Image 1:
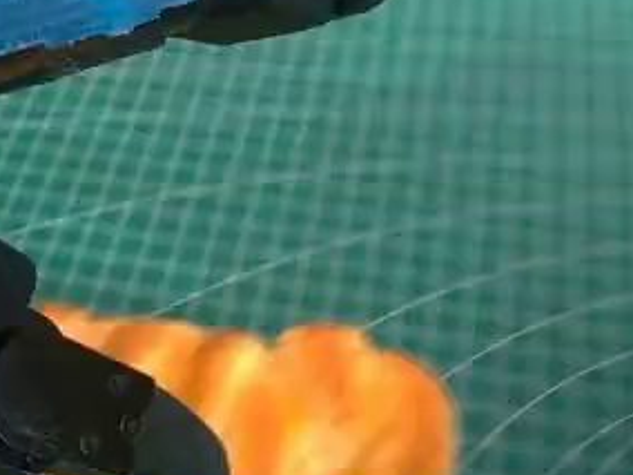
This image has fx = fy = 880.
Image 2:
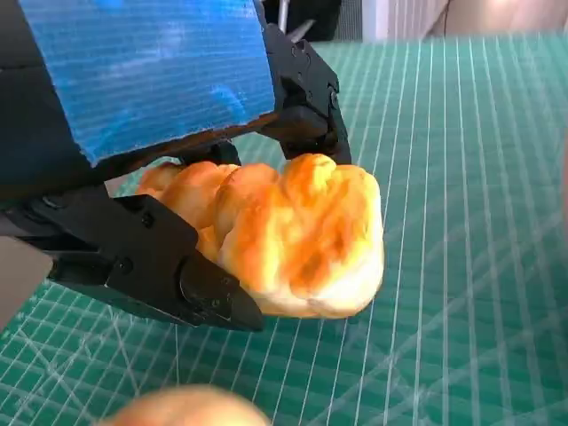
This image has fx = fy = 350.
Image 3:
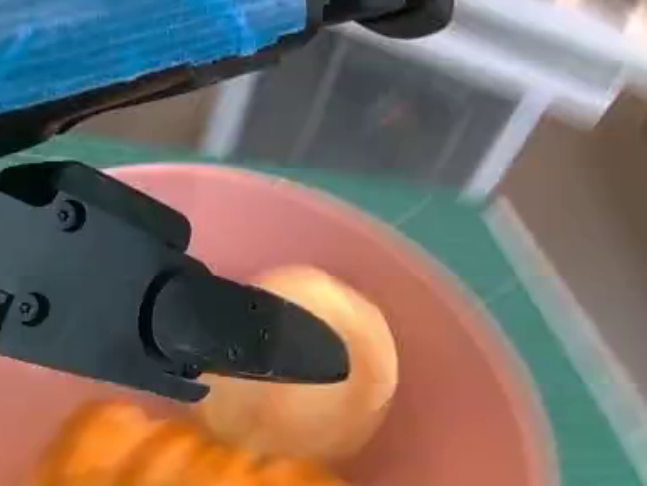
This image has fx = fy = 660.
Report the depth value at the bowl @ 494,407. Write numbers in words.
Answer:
Twenty-four centimetres.
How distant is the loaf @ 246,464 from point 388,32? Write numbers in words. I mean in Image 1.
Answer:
Nineteen centimetres.
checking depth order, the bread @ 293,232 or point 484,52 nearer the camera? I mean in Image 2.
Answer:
The bread @ 293,232.
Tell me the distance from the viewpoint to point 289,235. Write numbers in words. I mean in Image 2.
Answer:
Twelve centimetres.
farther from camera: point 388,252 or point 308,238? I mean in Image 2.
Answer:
Point 388,252.
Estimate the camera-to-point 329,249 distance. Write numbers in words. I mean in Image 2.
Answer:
Twelve centimetres.
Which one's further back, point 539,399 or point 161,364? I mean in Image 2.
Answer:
Point 161,364.
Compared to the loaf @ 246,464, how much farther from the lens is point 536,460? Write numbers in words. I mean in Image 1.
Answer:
Four centimetres.
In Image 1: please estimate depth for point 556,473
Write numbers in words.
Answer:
Twenty-two centimetres.
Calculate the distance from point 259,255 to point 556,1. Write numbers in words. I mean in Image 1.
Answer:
Fifteen centimetres.
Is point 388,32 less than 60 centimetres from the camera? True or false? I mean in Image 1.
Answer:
True.
